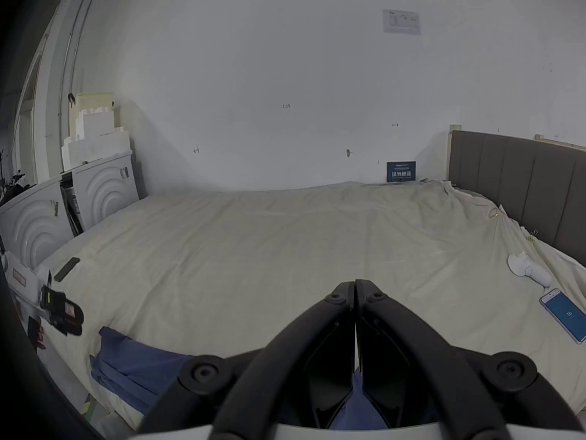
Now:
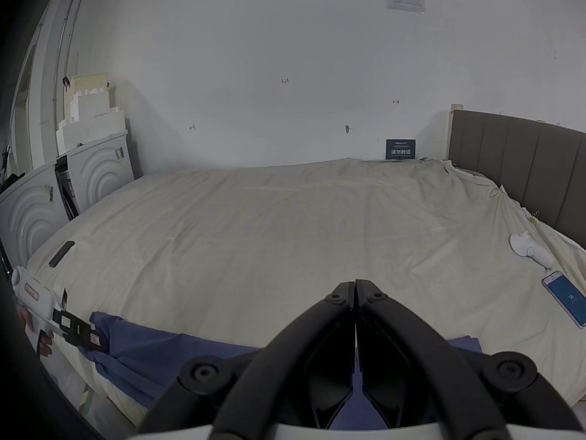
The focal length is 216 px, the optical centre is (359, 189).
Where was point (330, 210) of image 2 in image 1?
[331, 236]
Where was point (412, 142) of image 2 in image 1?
[413, 164]
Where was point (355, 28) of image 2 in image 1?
[353, 53]
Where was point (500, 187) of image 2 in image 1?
[499, 206]
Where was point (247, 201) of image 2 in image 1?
[251, 227]
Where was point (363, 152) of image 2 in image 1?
[365, 175]
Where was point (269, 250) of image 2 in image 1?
[273, 276]
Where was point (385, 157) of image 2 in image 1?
[386, 180]
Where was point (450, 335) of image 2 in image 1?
hidden
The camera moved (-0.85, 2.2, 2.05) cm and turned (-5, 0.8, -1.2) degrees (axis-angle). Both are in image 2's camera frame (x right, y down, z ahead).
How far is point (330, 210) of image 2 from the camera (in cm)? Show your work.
In image 1: (331, 236)
Lens distortion: small
Without the rotation = (331, 236) rotated by (5, -0.8, 1.2) degrees = (328, 216)
Shift in y = 216 - 210 = 6 px, too small to triangulate
Depth by eye: about 63.7 cm
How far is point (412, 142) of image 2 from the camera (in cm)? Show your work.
In image 1: (413, 164)
Lens distortion: small
Without the rotation = (413, 164) rotated by (5, -0.8, 1.2) degrees = (411, 146)
Shift in y = 146 - 142 = 4 px, too small to triangulate
Depth by eye: about 123.9 cm
